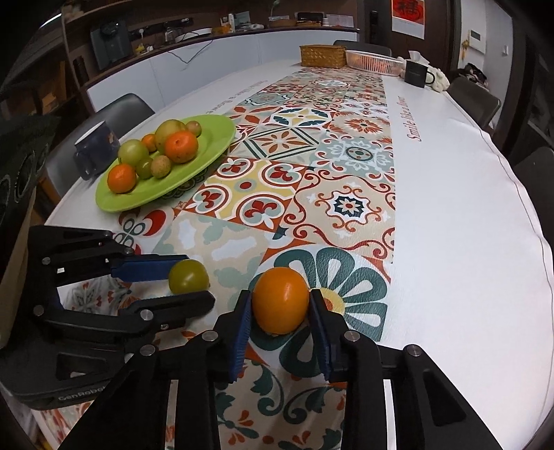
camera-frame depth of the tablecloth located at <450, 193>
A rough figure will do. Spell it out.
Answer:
seven inches
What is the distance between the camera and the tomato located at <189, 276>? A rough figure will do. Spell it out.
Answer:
five inches
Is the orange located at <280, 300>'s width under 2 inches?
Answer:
yep
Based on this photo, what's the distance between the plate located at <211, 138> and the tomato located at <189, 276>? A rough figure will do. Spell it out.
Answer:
eight inches
